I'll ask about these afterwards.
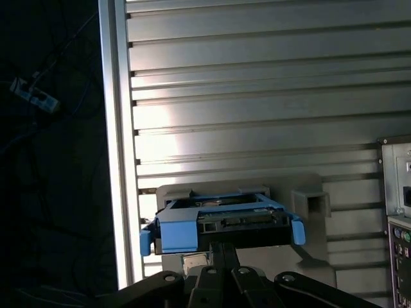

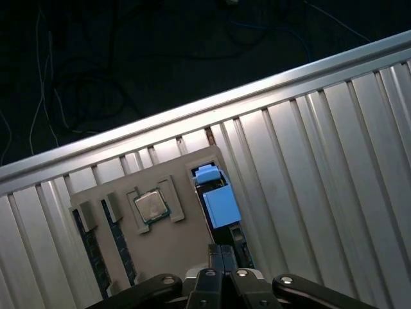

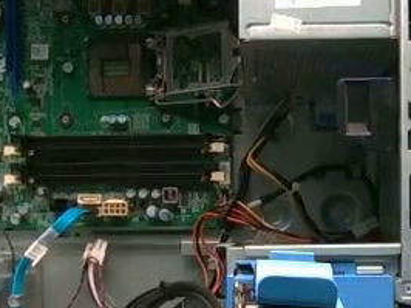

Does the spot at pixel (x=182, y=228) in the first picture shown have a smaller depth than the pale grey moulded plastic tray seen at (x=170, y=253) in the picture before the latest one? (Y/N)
Y.
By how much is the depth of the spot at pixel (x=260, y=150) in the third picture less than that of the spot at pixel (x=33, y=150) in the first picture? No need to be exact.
70 cm.
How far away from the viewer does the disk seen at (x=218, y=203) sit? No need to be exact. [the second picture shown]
18 cm.
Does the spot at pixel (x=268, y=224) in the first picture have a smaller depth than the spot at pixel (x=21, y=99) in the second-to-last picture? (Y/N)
Y.
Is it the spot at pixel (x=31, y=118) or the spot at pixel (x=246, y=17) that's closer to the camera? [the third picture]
The spot at pixel (x=246, y=17).
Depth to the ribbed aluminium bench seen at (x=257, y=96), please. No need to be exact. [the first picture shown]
34 cm.
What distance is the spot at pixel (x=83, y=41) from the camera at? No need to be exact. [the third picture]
47 cm.
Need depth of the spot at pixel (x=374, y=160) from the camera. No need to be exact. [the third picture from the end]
34 cm.
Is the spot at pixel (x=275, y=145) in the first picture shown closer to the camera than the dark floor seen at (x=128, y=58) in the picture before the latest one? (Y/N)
Y.
